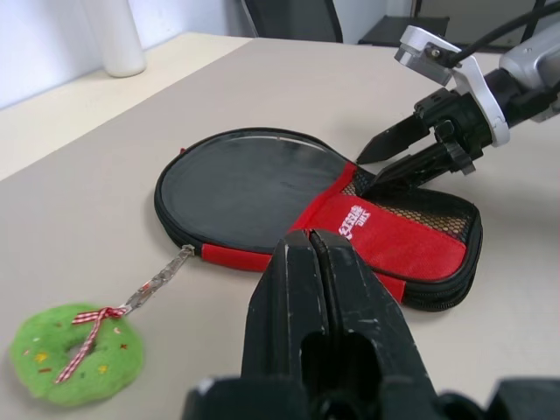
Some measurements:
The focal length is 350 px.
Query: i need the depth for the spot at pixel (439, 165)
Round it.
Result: The spot at pixel (439, 165) sits about 26 centimeters away.
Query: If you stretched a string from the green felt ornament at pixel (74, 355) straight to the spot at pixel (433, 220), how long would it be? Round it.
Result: About 25 centimeters apart.
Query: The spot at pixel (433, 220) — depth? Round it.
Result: 26 centimeters, roughly.
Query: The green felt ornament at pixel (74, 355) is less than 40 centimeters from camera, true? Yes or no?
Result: yes
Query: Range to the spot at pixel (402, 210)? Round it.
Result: Its depth is about 27 centimeters.
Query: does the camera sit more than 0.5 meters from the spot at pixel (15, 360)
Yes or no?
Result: no
